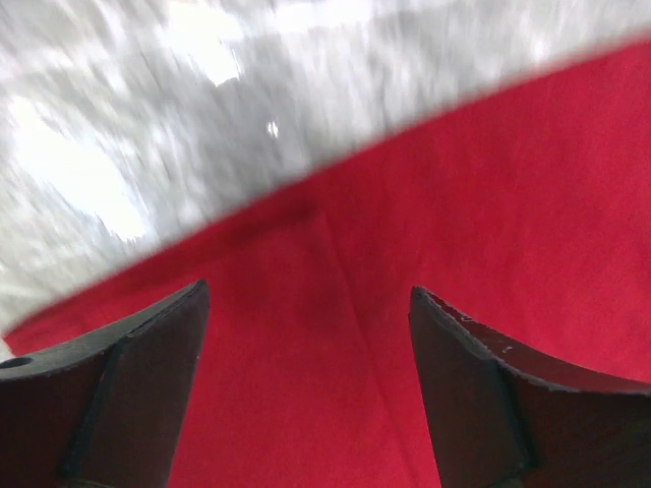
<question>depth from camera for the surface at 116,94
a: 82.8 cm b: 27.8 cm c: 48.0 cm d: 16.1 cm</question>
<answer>d: 16.1 cm</answer>
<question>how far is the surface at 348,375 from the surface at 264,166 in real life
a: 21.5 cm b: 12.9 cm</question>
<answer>b: 12.9 cm</answer>
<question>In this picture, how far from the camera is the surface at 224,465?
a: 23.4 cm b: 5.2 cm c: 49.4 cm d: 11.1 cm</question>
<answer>a: 23.4 cm</answer>
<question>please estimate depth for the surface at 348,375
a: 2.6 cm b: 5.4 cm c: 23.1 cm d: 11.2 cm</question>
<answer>c: 23.1 cm</answer>
